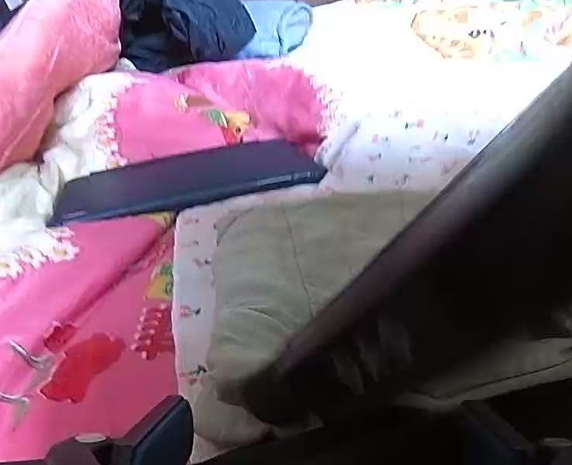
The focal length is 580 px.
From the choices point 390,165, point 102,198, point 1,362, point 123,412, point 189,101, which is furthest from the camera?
point 189,101

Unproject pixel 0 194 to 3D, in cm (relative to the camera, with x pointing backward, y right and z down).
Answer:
(-47.0, -25.5, -3.7)

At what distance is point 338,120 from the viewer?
54.5cm

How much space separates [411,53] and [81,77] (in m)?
0.430

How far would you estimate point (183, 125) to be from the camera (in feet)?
2.089

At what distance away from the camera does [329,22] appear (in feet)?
3.102

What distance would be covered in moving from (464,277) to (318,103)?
0.527 m

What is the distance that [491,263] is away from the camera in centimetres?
7.2

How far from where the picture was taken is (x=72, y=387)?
0.256 m

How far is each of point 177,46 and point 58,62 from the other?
0.944ft

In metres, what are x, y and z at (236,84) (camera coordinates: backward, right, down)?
(-0.692, -0.062, -0.181)

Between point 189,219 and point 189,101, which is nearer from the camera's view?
point 189,219

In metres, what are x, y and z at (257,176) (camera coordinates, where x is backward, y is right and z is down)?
(-0.495, -0.024, -0.048)

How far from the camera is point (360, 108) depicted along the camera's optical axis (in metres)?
0.542

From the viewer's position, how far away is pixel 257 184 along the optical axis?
1.571ft

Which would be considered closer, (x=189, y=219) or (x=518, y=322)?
(x=518, y=322)

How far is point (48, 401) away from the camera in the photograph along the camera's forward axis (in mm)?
252

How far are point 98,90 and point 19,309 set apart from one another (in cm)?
42.1

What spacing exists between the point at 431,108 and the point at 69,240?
326mm

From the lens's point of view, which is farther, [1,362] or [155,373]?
[1,362]

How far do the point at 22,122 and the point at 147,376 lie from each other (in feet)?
1.188

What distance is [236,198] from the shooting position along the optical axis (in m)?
0.472

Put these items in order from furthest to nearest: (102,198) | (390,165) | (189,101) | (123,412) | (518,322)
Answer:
(189,101) > (102,198) > (390,165) > (123,412) > (518,322)
